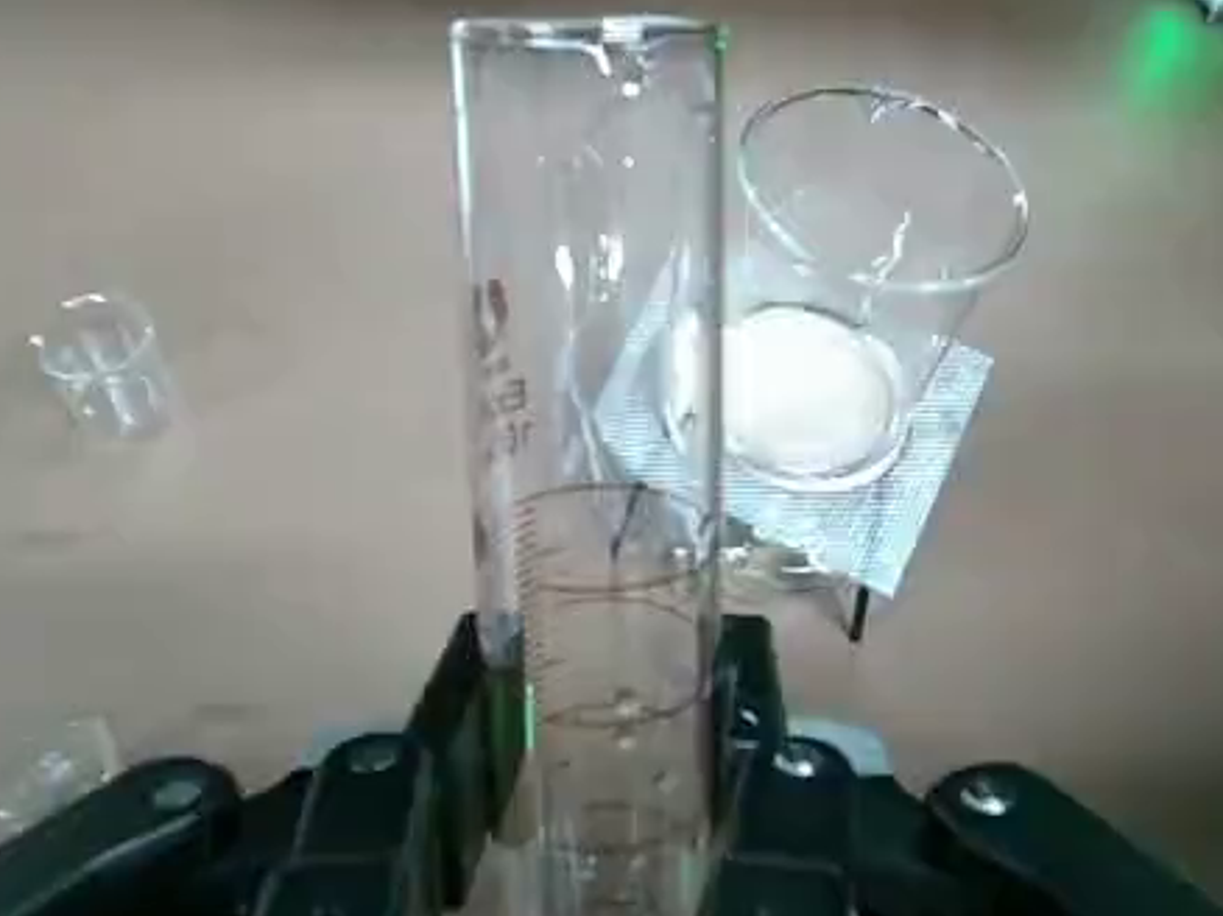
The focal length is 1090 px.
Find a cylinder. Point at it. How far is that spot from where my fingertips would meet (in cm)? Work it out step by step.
Where the fingertips would meet: pixel (617, 668), depth ≈ 15.6 cm
Cylinder: pixel (587, 118), depth ≈ 11.6 cm
Ahead = object depth - fingertip depth = 11.6 - 15.6 = -4.0 cm
Right of the fingertips ≈ -0.1 cm
Down from the fingertips ≈ -7.2 cm
Distance = √(ahead² + right² + down²) = √((-4.0)² + (-0.1)² + (-7.2)²) = 8.2 cm
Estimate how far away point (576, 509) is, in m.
0.126
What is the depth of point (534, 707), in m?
0.132
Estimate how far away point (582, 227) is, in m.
0.118
